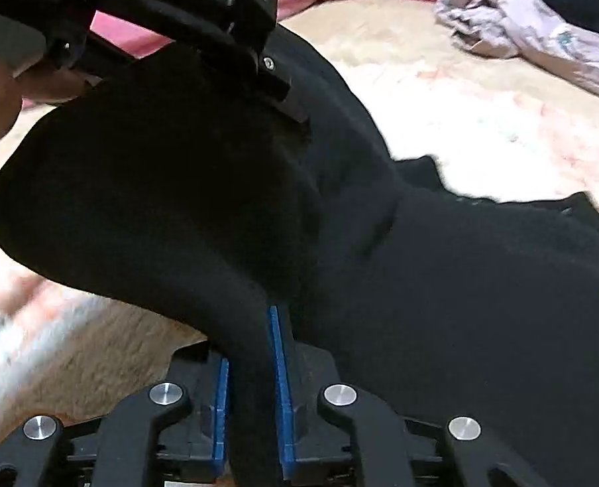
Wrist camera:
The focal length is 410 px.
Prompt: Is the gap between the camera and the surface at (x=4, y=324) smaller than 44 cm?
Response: yes

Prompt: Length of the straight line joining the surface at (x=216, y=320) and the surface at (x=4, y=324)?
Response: 171 mm

